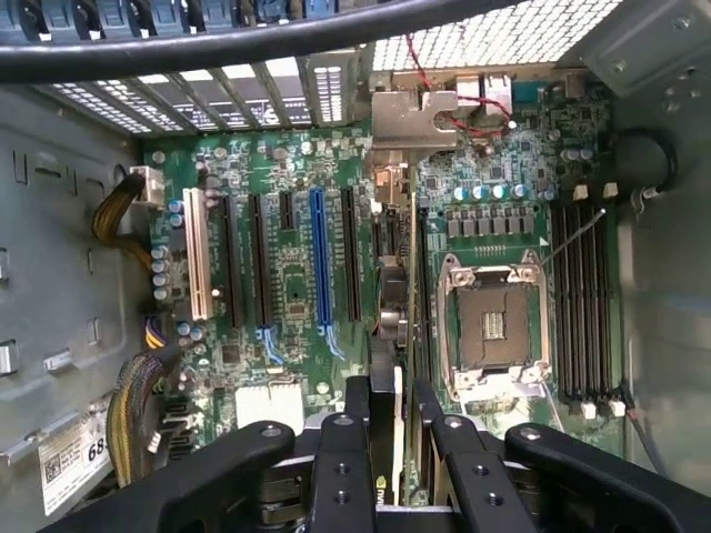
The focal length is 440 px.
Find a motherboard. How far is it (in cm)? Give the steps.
Pixel: (280, 255)
Edge pixels: (155, 288), (614, 267)
Size in pixels = √((614 - 155)² + (288 - 267)²) = 459 px
Real size ≈ 31.6 cm
Depth = focal length · real size / size in pixels = 440 · 31.6 / 459 = 30.3 cm
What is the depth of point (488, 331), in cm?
30.2
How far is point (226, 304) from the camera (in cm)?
29.5
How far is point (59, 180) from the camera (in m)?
0.218
